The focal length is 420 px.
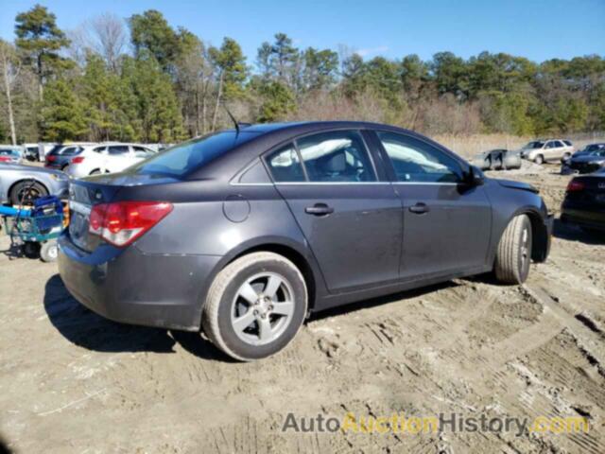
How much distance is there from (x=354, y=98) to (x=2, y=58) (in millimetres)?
37034

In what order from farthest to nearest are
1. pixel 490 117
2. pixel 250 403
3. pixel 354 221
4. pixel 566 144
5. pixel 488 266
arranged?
1. pixel 490 117
2. pixel 566 144
3. pixel 488 266
4. pixel 354 221
5. pixel 250 403

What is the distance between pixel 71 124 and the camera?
134ft

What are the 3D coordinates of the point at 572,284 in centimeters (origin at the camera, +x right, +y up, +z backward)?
(279, -59, -439)

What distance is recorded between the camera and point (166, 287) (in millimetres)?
2477

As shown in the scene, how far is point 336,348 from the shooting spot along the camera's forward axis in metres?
3.01

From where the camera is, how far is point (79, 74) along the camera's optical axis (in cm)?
5225

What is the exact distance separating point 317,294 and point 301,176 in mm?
833

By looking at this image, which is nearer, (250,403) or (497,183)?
(250,403)

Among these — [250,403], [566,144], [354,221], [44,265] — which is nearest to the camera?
[250,403]

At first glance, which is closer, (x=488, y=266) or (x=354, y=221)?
(x=354, y=221)

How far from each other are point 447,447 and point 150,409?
158 cm

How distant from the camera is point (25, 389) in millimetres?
2572

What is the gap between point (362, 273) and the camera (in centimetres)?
313

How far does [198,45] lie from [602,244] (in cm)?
6212

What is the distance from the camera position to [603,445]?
6.80 feet

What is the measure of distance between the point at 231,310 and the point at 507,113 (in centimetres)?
6708

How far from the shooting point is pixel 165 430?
220 centimetres

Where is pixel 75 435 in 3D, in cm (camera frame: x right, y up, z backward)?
(-115, -106, -216)

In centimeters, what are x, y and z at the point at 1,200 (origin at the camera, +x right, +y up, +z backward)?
(-573, 49, -808)

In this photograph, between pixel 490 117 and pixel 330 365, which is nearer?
pixel 330 365

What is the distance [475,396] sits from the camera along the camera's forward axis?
8.07ft

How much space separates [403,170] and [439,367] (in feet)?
4.99
